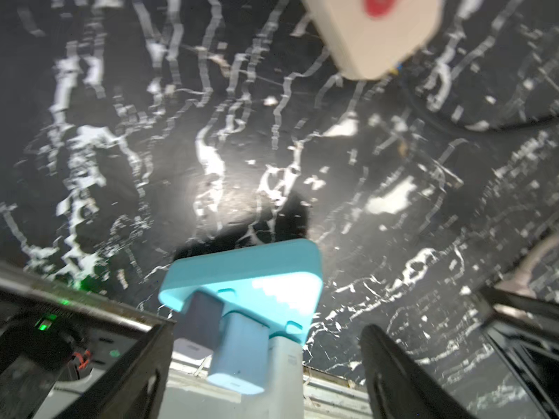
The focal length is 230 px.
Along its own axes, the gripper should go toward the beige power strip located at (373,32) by 5.3 centimeters to the right and 10.7 centimeters up.
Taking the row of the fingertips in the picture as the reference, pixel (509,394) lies below it.
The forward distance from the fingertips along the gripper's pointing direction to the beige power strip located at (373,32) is 7.9 centimeters.
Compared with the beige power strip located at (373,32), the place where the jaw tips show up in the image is lower.
